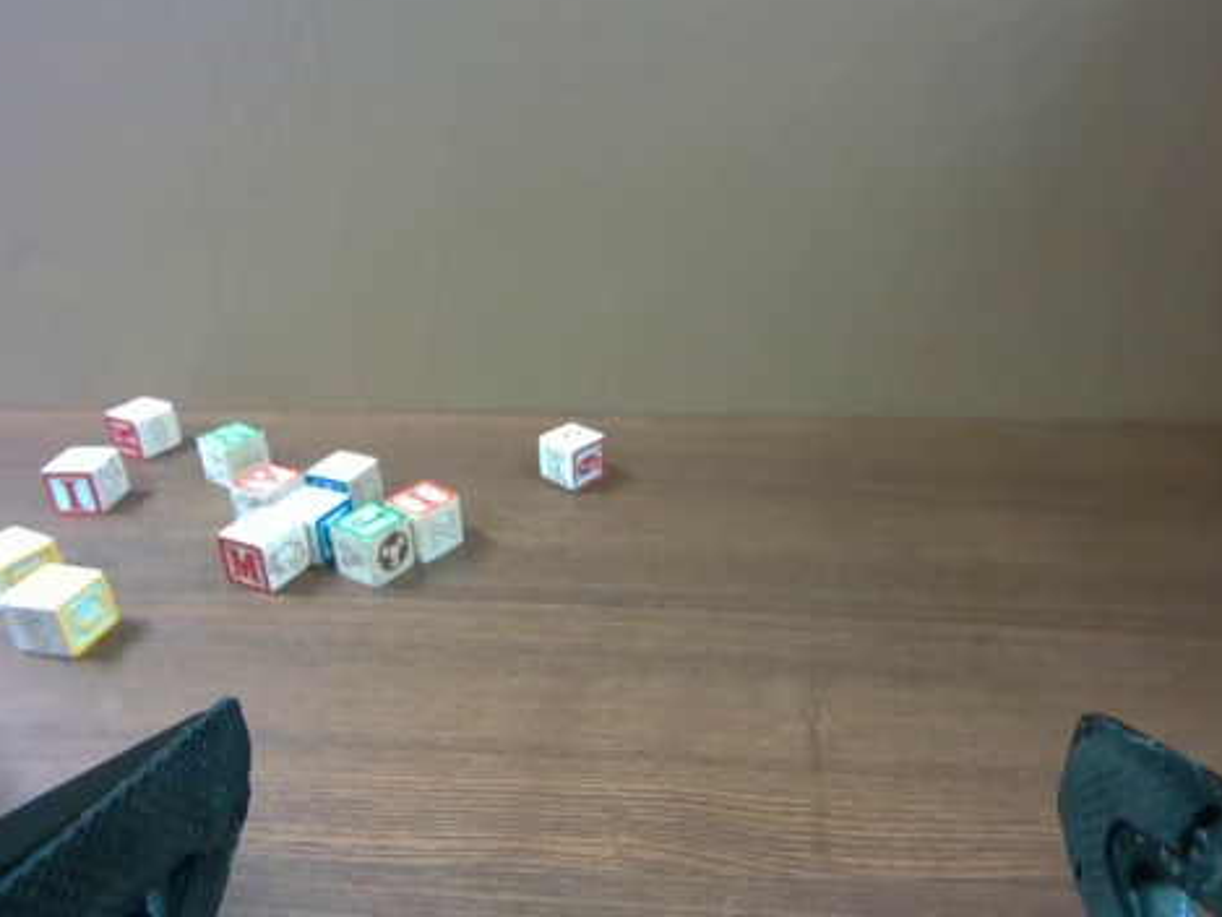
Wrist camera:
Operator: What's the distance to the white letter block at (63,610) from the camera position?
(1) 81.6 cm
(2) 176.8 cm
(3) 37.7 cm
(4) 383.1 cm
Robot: (3) 37.7 cm
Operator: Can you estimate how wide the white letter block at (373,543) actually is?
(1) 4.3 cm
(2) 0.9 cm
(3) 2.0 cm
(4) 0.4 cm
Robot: (1) 4.3 cm
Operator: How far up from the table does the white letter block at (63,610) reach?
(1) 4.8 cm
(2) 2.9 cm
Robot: (2) 2.9 cm
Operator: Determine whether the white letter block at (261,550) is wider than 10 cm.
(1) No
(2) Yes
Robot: (1) No
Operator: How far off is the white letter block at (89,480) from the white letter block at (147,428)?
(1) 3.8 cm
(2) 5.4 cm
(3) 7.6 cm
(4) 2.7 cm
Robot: (3) 7.6 cm
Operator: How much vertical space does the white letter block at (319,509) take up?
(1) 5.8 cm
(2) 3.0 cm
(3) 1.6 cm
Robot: (2) 3.0 cm
